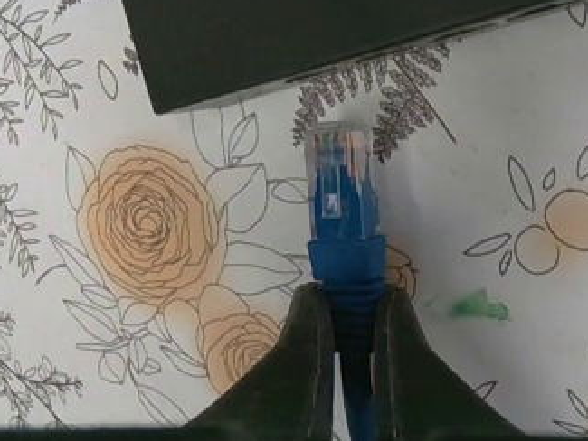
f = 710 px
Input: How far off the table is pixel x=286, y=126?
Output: It's 0.0 cm up.
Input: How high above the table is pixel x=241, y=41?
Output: Its height is 2.4 cm.
